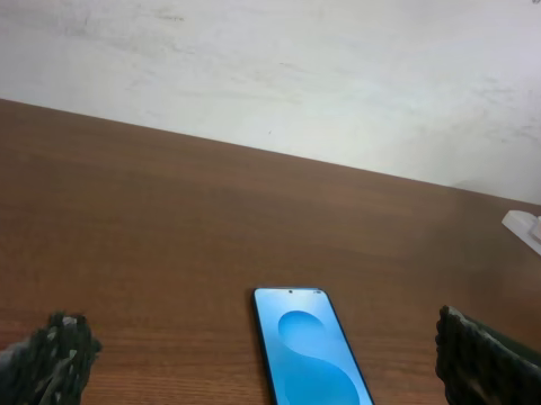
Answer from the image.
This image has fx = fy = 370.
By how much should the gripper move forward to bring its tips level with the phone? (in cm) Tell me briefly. Something like 12.4 cm.
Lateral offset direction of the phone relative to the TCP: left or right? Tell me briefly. My answer: right.
